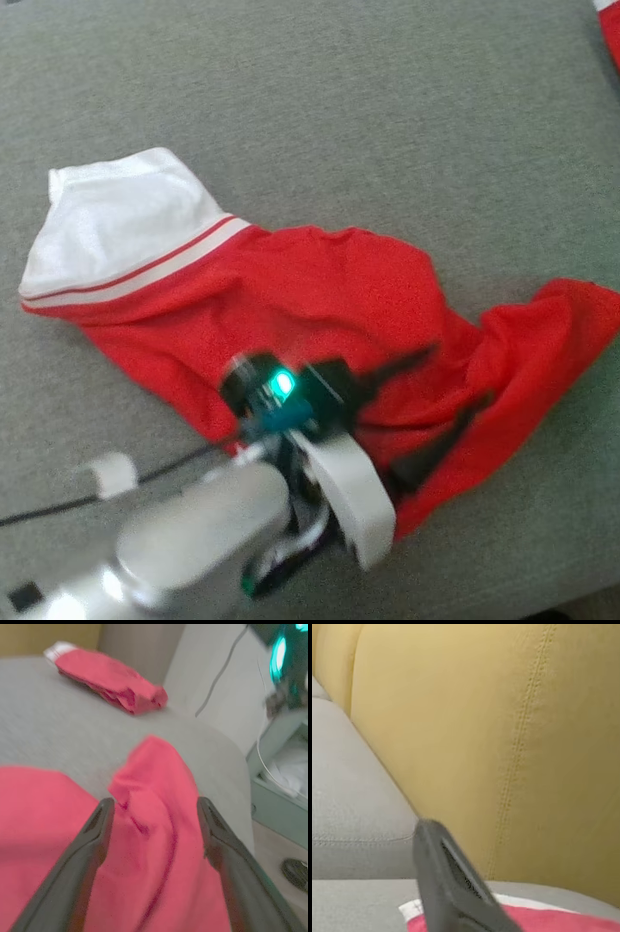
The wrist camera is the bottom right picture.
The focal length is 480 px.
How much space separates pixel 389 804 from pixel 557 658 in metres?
0.295

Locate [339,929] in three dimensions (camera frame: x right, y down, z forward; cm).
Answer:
(-9.0, 11.3, 33.9)

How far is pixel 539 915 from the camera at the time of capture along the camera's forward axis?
338 millimetres

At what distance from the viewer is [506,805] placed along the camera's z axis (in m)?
0.592

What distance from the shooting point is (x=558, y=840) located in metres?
0.602

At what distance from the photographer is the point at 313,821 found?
1.946 feet

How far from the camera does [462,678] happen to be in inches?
26.55

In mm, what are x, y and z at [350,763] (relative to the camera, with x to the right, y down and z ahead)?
(-196, -27, 820)

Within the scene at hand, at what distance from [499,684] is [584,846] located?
0.698 ft

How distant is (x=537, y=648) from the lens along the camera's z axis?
0.560 meters

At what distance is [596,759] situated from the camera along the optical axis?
1.909 ft

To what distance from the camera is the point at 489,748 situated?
597 millimetres

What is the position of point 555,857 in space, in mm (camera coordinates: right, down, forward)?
(99, 93, 609)

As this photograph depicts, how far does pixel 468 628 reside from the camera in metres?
0.694
